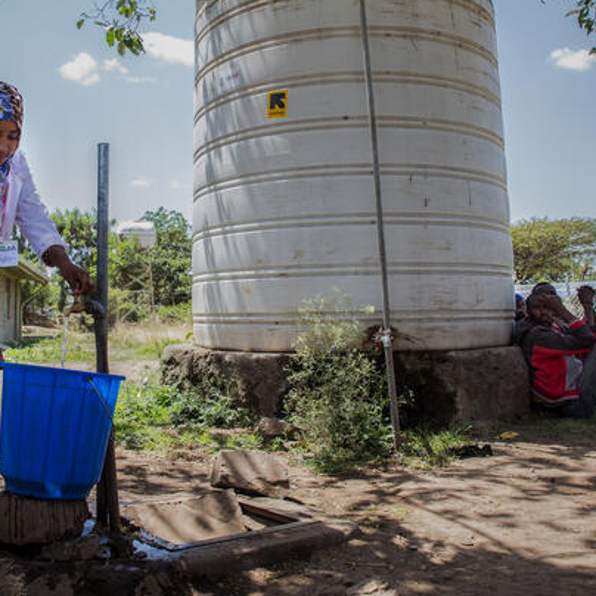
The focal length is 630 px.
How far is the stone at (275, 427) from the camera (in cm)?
456.2
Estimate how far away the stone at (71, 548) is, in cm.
195.9
